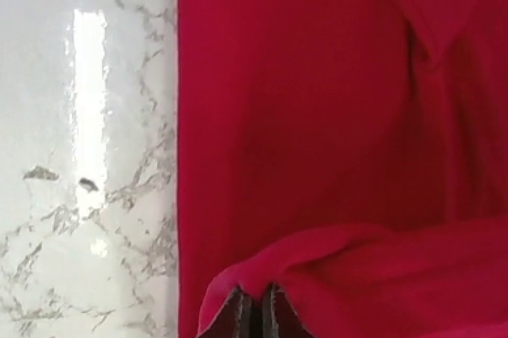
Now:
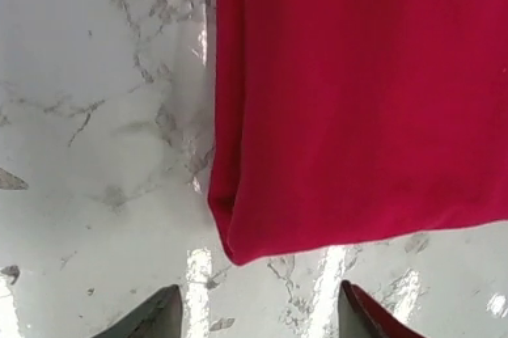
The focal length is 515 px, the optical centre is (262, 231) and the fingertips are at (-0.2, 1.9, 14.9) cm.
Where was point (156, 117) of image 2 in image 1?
[144, 320]
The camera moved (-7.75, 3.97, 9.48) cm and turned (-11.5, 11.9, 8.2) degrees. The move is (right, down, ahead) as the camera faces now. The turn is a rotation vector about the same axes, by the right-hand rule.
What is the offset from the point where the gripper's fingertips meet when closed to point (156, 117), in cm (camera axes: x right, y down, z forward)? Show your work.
Match in image 1: (144, 320)
Lens distortion: small
Corrected for the turn = (144, 320) rotated by (11.5, -11.9, -8.2) degrees = (35, 243)
Disparity in y = 243 - 117 = 126 px
Pixels from centre = 243 - 231 = 12 px
Depth = (focal length * move down - pixels from centre * move ahead) / disparity = (515 * 3.97 - 12 * 9.48) / 126 = (2044.55 - 113.76) / 126 = 1930.79 / 126 = 15.3 cm
Right of the camera = (x - centre x) * depth / focal length = (156 - 262) * 15.3 / 515 = -3.1 cm
Down from the camera = (y - centre y) * depth / focal length = (117 - 231) * 15.3 / 515 = -3.4 cm
From the fingertips = (right, down, depth) - fingertips = (-3.1, -3.4, 15.3) - (-0.2, 1.9, 14.9) = (-2.9, -5.3, 0.4) cm
Between the fingers? no
